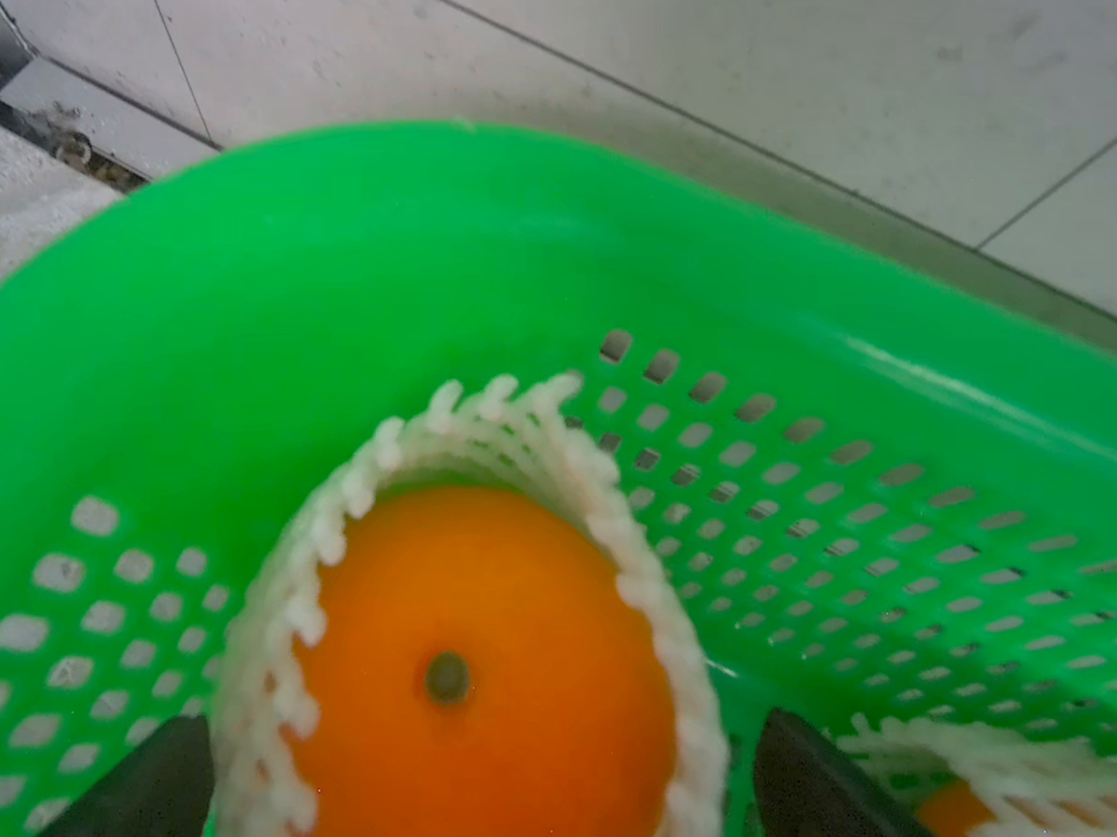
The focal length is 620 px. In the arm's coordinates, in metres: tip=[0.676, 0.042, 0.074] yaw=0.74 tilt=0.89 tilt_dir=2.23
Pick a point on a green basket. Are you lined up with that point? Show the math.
Green basket: pixel (293, 302)
Where the gripper would land if lowered straight down: (488, 731)
Gap right in the image: about -0.030 m
Gap up in the image: about 0.052 m
Image right, in the arm's axes = (cos(yaw), sin(yaw)) = (cos(0.74), sin(0.74)) = (0.738, 0.674)
Image up, in the arm's axes = (-sin(yaw), cos(yaw)) = (-0.674, 0.738)
Move = gap right * image right + gap up * image up = -0.030 * (0.738, 0.674) + 0.052 * (-0.674, 0.738) = (-0.057, 0.018) m
New position = tip + move = (0.676, 0.042) + (-0.057, 0.018) = (0.619, 0.060) m
Length of the move = sqrt((-0.057)^2 + 0.018^2) = 0.060 m
Lined up (within 0.02 m)? 0.060 >= 0.02, so no
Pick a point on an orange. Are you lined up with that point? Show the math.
Orange: pixel (465, 696)
Where the gripper would land if lowered straight down: (488, 731)
Gap right in the image: about -0.004 m
Gap up in the image: about 0.005 m
Image right, in the arm's axes = (cos(yaw), sin(yaw)) = (cos(0.74), sin(0.74)) = (0.738, 0.674)
Image up, in the arm's axes = (-sin(yaw), cos(yaw)) = (-0.674, 0.738)
Move = gap right * image right + gap up * image up = -0.004 * (0.738, 0.674) + 0.005 * (-0.674, 0.738) = (-0.006, 0.001) m
New position = tip + move = (0.676, 0.042) + (-0.006, 0.001) = (0.670, 0.043) m
Length of the move = sqrt((-0.006)^2 + 0.001^2) = 0.006 m
Lined up (within 0.02 m)? 0.006 < 0.02, so yes
